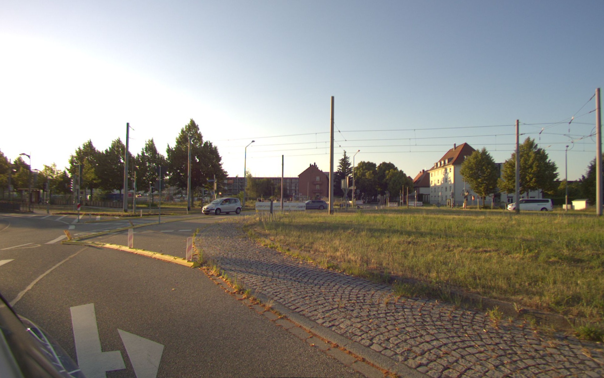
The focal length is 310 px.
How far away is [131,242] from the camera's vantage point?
10.3 m

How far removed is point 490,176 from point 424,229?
63.0 meters

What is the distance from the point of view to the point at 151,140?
199 ft

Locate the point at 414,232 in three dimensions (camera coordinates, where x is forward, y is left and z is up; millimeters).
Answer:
(9276, -3454, -1276)

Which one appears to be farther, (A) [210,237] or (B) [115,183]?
(B) [115,183]

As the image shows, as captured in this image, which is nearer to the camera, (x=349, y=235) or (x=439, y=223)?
(x=349, y=235)

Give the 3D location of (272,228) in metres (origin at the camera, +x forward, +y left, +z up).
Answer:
(11.41, 0.89, -1.45)

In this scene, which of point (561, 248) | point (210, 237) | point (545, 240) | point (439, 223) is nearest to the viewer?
point (561, 248)

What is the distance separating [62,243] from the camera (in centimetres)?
1021

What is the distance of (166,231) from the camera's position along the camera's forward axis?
1379 cm

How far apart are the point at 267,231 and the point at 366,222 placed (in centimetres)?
465

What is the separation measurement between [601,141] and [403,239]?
22.0 metres

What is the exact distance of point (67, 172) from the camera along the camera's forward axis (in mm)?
66536

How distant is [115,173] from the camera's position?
61.3 meters

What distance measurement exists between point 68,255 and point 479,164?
70967mm

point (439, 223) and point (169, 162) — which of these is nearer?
point (439, 223)

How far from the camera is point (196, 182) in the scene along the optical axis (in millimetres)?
56368

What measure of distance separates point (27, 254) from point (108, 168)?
2404 inches

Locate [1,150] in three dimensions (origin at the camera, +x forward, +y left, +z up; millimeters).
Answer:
(39765, 37524, 4616)

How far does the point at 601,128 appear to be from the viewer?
67.8 ft

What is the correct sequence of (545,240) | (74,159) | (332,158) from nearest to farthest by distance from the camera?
(545,240) < (332,158) < (74,159)

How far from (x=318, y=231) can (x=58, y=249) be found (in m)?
7.78

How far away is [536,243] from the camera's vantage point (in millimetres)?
7216
